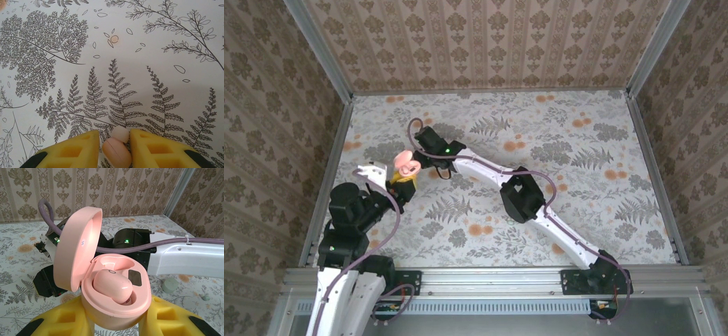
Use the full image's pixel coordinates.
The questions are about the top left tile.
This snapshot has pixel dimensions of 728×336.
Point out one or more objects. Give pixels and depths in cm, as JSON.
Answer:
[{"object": "table", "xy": [140, 70], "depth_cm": 10.5}]

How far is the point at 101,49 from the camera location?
0.122 meters

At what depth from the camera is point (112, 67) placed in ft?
0.374

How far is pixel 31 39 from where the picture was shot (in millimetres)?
160

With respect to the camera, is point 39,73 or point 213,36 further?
point 39,73

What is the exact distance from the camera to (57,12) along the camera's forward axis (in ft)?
0.510

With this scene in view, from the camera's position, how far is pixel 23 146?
127 millimetres

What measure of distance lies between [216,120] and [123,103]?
59mm

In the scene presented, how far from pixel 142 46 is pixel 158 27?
2.0 centimetres

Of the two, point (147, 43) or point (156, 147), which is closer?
point (156, 147)

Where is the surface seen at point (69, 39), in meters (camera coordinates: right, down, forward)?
(-0.045, -0.045, 0.139)

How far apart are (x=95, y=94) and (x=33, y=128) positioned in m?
0.072

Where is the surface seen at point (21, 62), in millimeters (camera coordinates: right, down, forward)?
(-106, -24, 157)

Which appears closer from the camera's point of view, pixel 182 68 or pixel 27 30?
pixel 182 68

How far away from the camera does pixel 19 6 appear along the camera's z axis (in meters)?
0.187

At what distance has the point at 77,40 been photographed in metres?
0.134

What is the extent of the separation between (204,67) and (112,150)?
0.082 meters

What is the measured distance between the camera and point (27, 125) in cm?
13.1
